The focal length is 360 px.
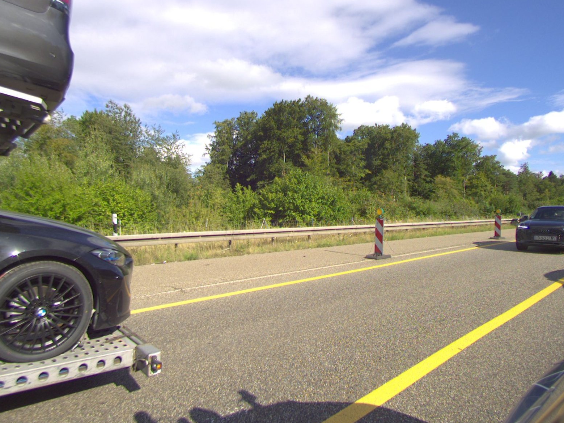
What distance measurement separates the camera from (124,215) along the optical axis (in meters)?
18.5

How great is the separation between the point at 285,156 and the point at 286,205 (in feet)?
170

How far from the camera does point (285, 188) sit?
83.5ft

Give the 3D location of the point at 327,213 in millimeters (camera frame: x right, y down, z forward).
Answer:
(3092, 145, 24984)

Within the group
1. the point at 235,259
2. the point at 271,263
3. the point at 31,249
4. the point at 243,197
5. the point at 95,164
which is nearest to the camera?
the point at 31,249

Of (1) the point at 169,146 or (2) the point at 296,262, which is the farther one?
(1) the point at 169,146

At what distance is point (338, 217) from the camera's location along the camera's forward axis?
26314 millimetres

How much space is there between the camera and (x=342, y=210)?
90.5 feet

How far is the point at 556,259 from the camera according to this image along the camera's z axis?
11.1m

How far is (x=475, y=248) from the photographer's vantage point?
13887 millimetres

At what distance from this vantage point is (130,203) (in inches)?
714

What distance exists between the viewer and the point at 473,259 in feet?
35.8

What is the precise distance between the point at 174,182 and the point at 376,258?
42.7 m

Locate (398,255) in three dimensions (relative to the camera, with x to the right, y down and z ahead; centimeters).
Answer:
(364, 132, 1165)

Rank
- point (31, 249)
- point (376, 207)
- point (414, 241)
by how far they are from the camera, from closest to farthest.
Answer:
1. point (31, 249)
2. point (414, 241)
3. point (376, 207)

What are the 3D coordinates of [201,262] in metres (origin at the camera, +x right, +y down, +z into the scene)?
(-2.17, 1.31, 9.51)

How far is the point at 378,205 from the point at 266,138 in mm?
46630

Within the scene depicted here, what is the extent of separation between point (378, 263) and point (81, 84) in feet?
29.0

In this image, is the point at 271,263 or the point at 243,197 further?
the point at 243,197

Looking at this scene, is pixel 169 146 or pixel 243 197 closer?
pixel 243 197

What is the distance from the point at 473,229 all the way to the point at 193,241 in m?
20.4

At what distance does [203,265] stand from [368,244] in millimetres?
7957

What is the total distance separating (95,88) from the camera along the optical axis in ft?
8.43
